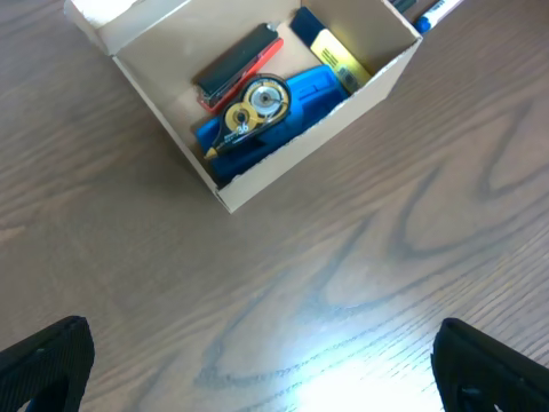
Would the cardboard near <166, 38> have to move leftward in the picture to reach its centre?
No
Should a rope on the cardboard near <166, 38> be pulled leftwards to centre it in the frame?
No
